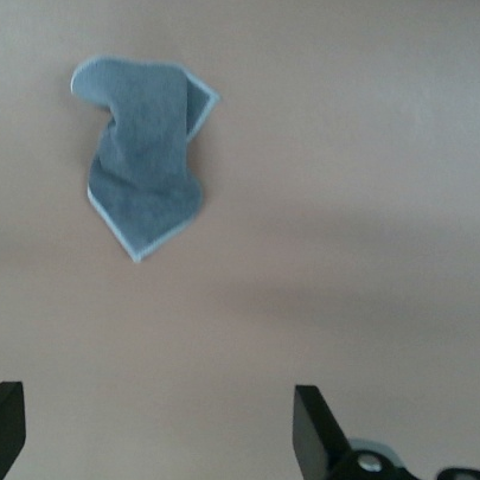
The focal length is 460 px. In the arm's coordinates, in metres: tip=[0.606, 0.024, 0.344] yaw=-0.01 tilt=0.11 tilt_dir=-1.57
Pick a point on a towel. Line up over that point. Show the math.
Towel: at (132, 154)
Spot straight below the gripper: (179, 214)
Offset right in the picture ≈ -0.040 m
Offset up in the picture ≈ 0.069 m
Picture right, in the arm's axes = (cos(yaw), sin(yaw)) = (cos(-0.01), sin(-0.01)) = (1.000, -0.010)
Picture up, in the arm's axes = (-sin(yaw), cos(yaw)) = (0.010, 1.000)
Move = offset right · picture right + offset up · picture up = -0.040 · (1.000, -0.010) + 0.069 · (0.010, 1.000) = (-0.039, 0.069) m
Target = tip + move = (0.606, 0.024) + (-0.039, 0.069) = (0.567, 0.093) m
Length of the move = √((-0.039)² + 0.069²) = 0.079 m
Lined up before moving (within 0.02 m)? 0.079 ≥ 0.02, so no
